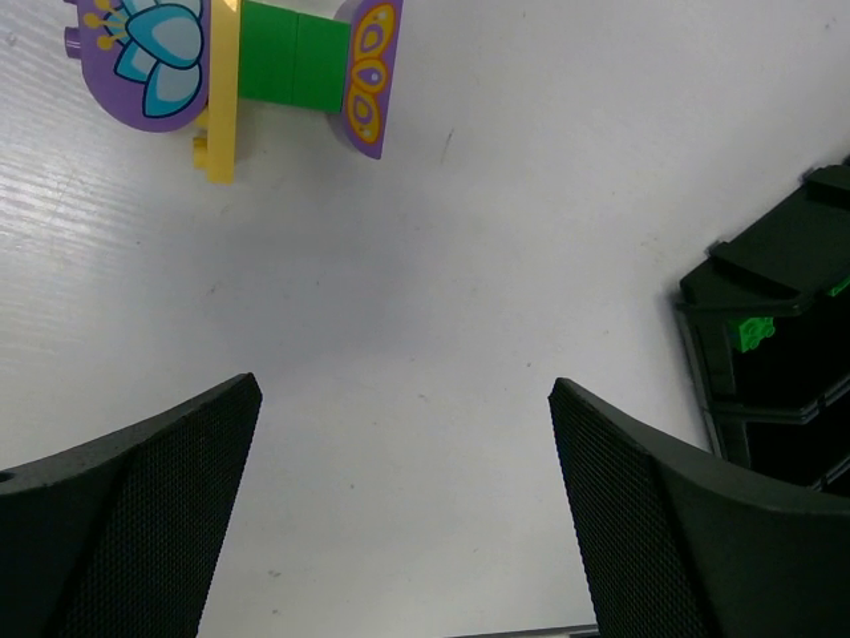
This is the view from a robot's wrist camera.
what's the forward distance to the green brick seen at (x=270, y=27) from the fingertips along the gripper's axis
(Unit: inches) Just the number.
4.5

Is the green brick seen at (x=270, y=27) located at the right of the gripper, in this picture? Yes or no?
No.

